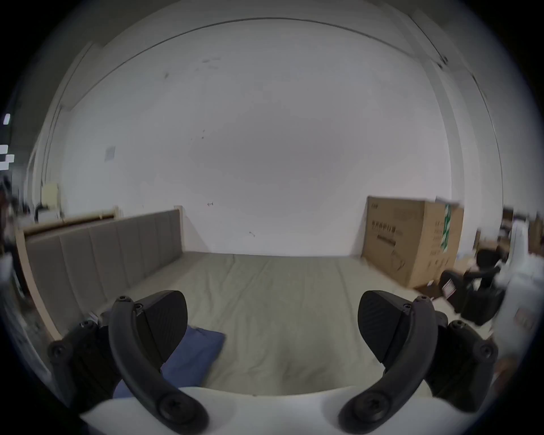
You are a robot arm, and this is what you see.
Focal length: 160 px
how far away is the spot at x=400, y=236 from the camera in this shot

76.6 cm.

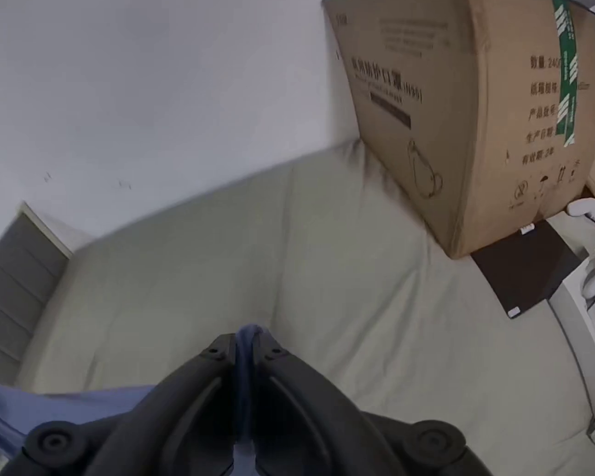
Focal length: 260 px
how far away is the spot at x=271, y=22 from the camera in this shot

61.8 cm.

